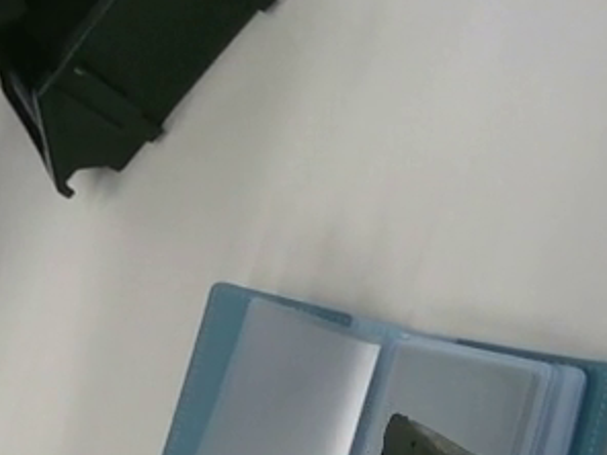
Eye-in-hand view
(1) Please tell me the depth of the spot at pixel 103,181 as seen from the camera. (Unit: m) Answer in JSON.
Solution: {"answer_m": 0.458}
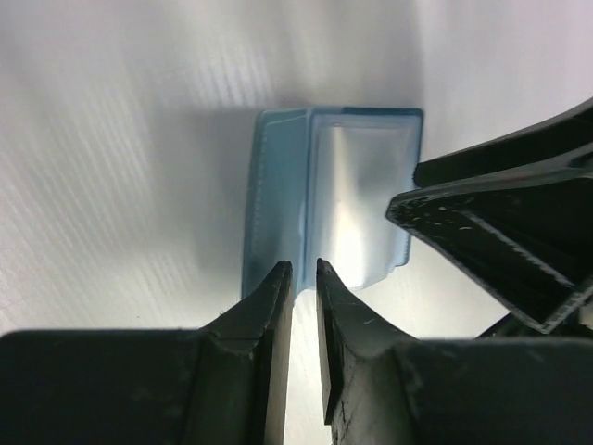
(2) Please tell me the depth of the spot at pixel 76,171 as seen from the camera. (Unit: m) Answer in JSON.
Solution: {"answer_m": 0.145}
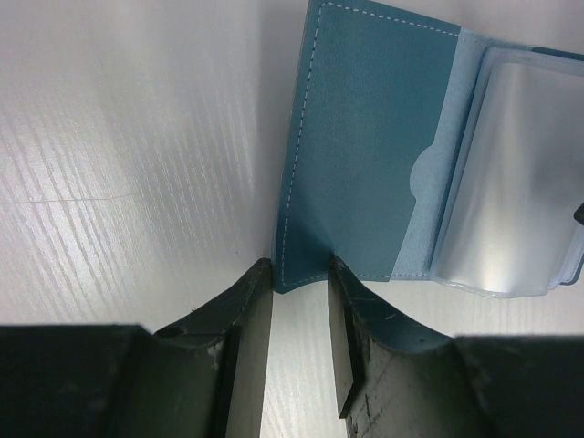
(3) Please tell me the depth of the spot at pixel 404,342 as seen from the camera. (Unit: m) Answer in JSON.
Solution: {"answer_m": 0.039}
